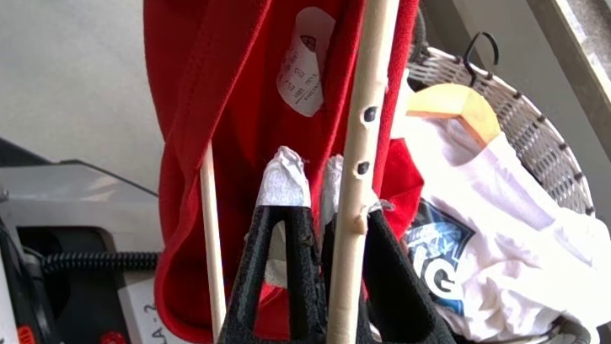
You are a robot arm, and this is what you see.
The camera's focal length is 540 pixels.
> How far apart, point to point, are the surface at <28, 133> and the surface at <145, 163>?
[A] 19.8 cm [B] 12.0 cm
A
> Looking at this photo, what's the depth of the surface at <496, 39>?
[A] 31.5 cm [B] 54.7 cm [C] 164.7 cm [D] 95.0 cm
D
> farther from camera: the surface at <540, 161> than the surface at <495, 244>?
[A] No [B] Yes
B
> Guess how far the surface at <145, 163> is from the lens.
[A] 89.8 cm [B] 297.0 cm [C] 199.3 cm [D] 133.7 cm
A
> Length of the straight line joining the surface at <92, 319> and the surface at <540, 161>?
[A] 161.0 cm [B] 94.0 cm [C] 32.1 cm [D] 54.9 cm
D
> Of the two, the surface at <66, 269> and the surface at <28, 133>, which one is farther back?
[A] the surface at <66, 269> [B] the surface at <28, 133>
B
